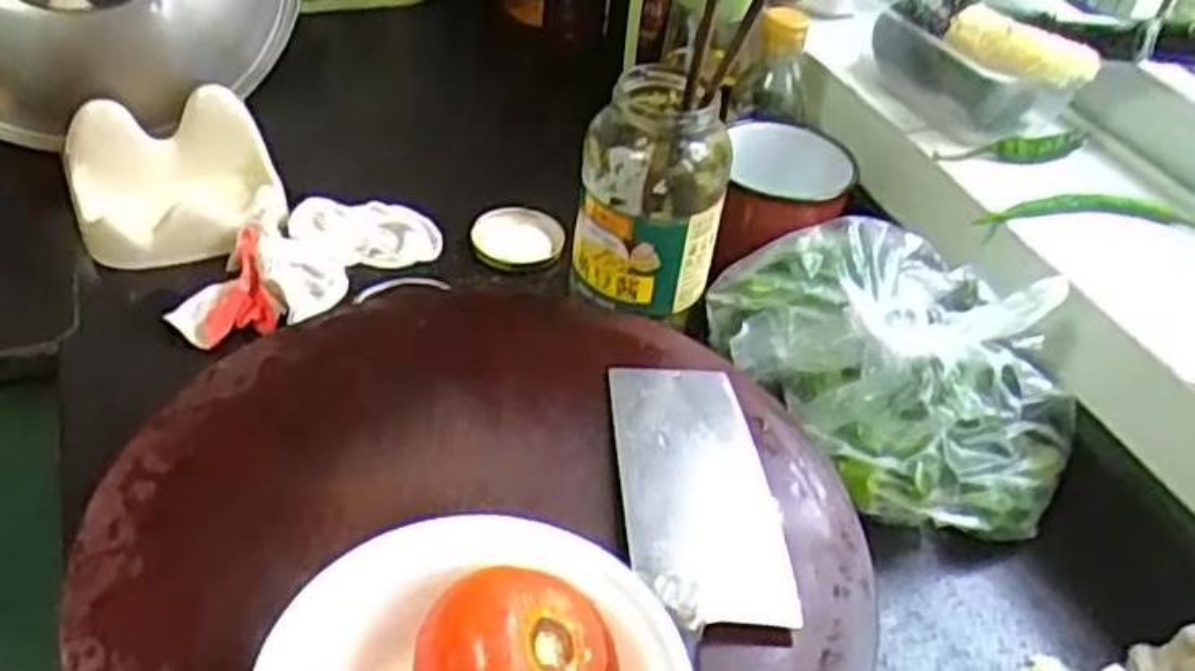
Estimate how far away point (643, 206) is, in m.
0.565
